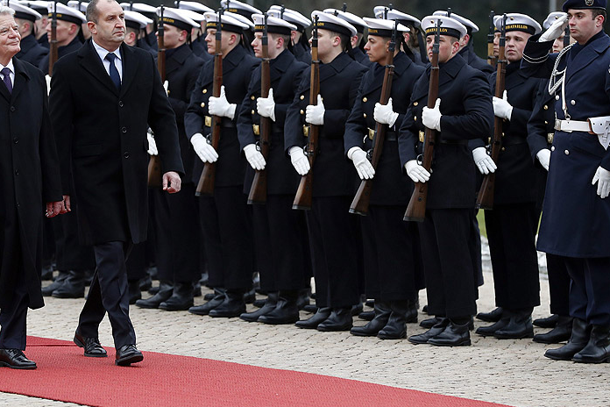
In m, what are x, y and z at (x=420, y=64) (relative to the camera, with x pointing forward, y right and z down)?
(19.92, 0.77, -0.93)

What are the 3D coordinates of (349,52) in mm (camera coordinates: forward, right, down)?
(20602, 307, -1047)

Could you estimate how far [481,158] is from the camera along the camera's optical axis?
19.4m

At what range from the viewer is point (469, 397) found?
15.1 m

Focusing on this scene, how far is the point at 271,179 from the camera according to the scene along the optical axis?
2044 cm

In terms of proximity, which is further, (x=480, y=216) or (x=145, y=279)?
(x=480, y=216)

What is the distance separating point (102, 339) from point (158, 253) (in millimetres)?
3655

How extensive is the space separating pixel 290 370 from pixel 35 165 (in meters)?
1.84

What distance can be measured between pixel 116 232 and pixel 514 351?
348 centimetres

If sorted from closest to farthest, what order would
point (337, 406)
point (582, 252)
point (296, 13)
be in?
point (337, 406) → point (582, 252) → point (296, 13)

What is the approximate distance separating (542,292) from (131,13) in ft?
13.3

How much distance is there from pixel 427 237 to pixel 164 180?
2.94m

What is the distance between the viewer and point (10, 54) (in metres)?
15.8

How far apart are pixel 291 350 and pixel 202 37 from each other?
644 centimetres

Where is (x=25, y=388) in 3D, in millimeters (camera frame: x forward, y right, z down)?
(14506, -1361, 899)

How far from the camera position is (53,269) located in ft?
80.0

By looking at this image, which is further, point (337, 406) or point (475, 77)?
point (475, 77)

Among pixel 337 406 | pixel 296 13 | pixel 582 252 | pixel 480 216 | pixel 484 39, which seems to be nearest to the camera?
pixel 337 406

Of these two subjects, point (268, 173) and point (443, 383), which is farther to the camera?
point (268, 173)

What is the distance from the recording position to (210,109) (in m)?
20.9

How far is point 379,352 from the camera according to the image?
18066mm

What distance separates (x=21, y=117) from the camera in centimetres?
1564

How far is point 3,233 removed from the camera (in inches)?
611
